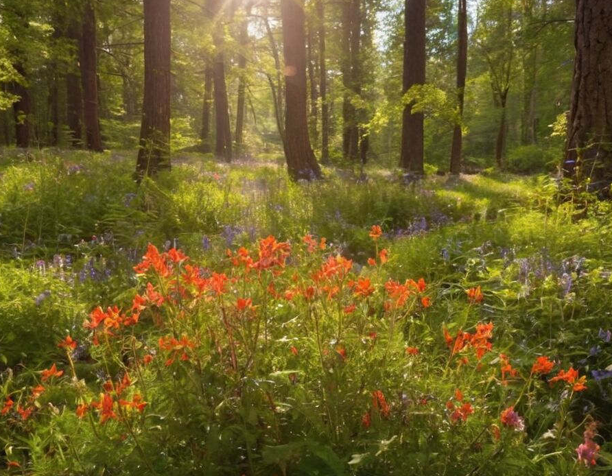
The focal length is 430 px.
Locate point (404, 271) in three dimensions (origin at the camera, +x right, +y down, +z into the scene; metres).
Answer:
(0.82, 0.28, 3.57)

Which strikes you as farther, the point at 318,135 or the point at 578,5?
the point at 318,135

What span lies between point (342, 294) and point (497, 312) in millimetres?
1555

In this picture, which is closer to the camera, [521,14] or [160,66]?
[160,66]

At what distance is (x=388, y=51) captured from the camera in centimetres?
2406

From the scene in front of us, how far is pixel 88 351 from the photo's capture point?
2505 millimetres

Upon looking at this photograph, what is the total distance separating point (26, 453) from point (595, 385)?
2689 millimetres

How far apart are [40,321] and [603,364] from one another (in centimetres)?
321

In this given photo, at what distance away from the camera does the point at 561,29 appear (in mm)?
11076

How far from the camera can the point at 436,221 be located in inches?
227

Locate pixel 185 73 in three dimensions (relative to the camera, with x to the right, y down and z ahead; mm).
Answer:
(-4803, -6588, 17350)

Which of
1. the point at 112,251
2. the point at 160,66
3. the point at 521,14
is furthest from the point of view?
the point at 521,14

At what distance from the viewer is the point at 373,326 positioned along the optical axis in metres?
1.82

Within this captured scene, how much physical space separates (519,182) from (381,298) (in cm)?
1248

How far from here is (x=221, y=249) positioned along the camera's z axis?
143 inches

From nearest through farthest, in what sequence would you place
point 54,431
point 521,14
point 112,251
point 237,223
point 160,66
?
point 54,431 → point 112,251 → point 237,223 → point 160,66 → point 521,14

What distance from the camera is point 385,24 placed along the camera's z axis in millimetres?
22043

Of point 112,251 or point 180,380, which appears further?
point 112,251

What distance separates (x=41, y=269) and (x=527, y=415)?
3076 mm

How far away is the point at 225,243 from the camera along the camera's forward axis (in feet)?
12.6

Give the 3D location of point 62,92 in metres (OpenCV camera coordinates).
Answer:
(-17.05, -10.17, 30.53)

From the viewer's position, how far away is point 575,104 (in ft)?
14.8

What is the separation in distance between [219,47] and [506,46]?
547 inches
